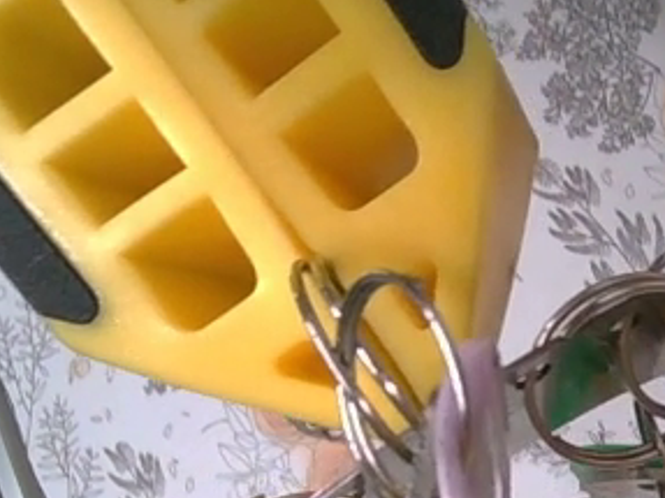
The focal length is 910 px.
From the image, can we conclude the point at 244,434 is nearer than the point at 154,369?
No

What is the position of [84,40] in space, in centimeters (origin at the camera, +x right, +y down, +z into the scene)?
(-2.4, -2.0, 9.5)

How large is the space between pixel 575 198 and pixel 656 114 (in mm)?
45

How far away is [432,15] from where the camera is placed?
0.083 metres

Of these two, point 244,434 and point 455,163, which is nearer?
point 455,163

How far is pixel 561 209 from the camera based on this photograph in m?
0.337

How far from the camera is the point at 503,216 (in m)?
0.092

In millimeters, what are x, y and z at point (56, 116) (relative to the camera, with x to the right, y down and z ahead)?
(-25, -12, 89)

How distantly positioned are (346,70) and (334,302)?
0.021m

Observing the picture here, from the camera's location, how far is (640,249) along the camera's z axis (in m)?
0.320

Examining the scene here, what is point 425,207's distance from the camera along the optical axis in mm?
85

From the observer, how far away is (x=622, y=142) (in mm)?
338

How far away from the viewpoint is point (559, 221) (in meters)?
0.336

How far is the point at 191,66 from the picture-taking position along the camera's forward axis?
87 mm

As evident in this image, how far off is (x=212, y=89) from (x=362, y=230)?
0.061 feet

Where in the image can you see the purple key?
(473,462)

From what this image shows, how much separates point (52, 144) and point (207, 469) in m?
0.285

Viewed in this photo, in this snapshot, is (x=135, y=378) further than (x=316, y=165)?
Yes
